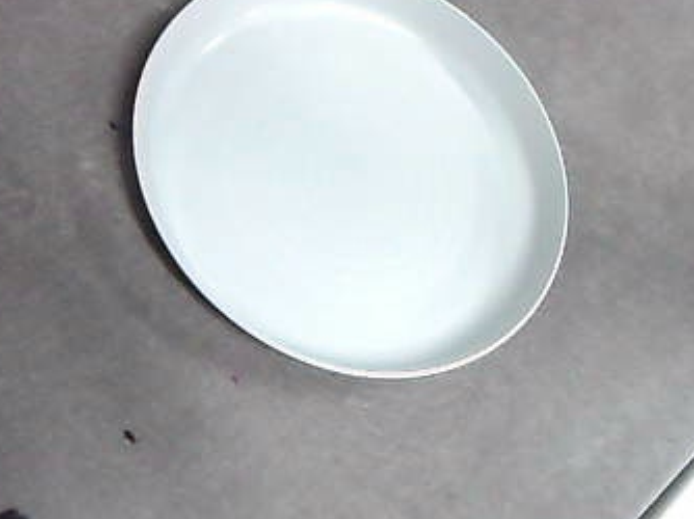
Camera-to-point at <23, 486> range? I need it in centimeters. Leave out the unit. 32
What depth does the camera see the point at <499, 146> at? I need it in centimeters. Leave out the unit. 43
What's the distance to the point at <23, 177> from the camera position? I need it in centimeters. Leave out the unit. 36
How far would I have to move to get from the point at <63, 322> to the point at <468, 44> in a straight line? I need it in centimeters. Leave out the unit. 22
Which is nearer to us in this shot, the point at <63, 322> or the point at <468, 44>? point at <63, 322>
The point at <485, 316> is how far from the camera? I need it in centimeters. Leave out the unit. 39
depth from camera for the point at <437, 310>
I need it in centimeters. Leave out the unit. 39
